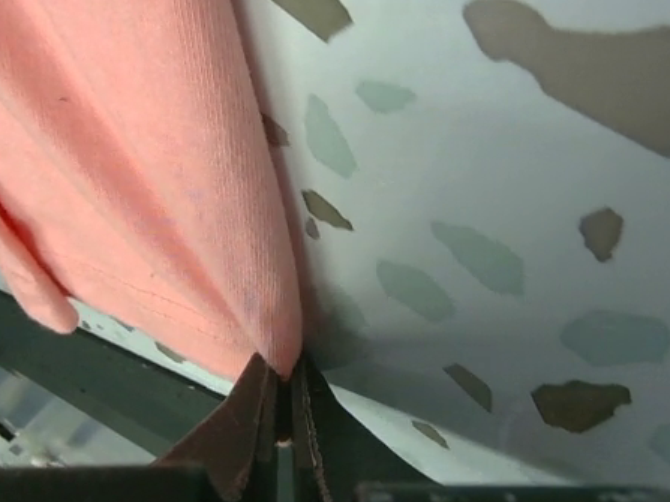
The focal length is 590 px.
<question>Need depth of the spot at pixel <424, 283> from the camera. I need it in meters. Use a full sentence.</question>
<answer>From where the picture was taken, the spot at pixel <424, 283> is about 0.101 meters away.</answer>
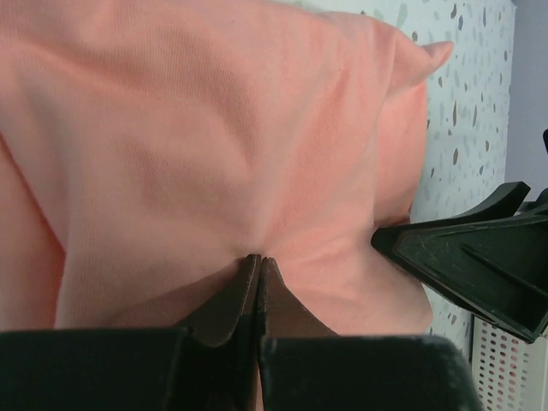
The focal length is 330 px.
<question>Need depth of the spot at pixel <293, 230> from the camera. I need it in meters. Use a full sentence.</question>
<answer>From where the picture was taken, the spot at pixel <293, 230> is about 0.159 meters away.</answer>
